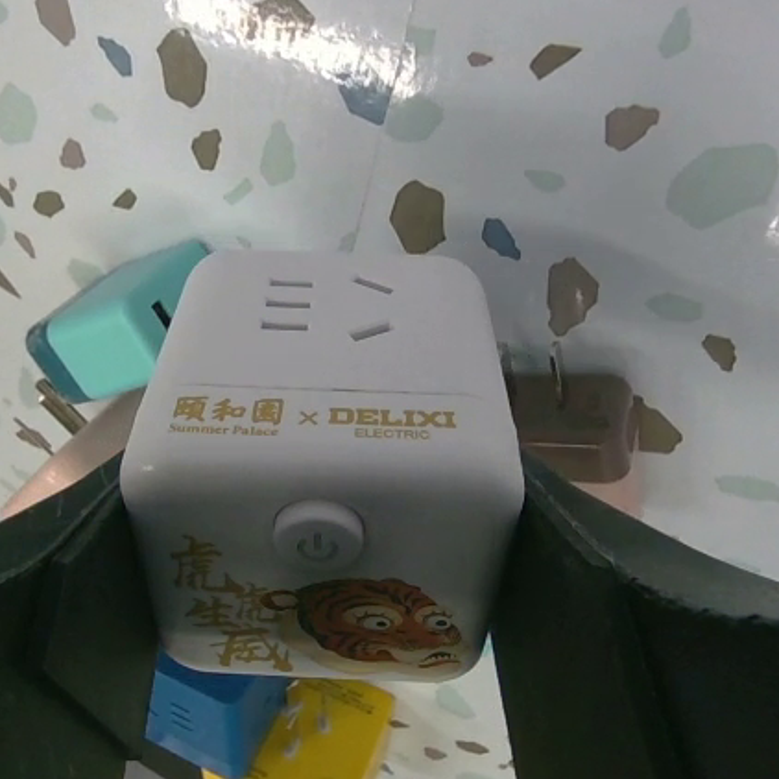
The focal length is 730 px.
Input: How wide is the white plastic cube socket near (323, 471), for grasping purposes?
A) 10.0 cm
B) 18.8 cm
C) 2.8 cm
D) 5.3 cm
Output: D
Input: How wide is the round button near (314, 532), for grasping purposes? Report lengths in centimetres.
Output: 1.2 cm
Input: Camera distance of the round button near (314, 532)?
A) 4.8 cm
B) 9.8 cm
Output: B
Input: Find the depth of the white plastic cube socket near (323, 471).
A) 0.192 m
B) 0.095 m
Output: B
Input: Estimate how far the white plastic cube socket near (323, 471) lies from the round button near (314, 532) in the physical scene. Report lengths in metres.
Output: 0.009 m
